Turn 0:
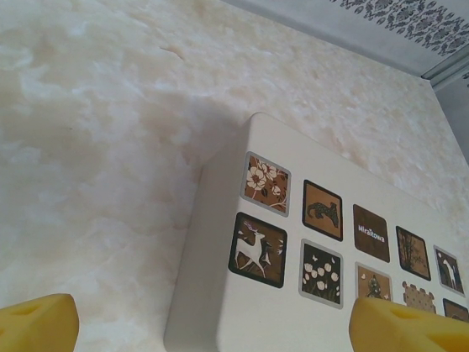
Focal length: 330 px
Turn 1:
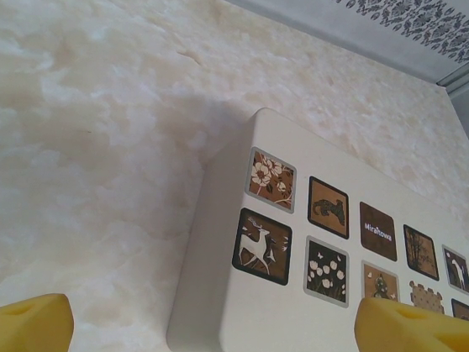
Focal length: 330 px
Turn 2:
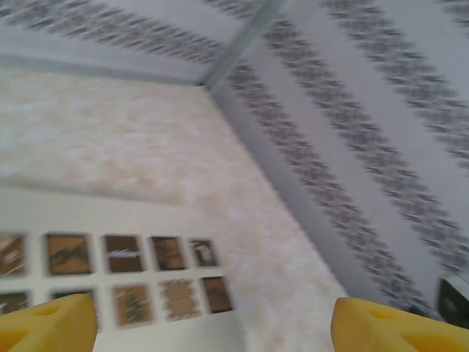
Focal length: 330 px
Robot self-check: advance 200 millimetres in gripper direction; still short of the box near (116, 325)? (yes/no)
No
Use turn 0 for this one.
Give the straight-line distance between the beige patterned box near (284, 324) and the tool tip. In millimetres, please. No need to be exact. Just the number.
116
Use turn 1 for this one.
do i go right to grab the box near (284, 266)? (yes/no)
Yes
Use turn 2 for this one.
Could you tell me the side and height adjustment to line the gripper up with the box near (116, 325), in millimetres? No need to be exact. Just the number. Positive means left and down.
[80, 145]
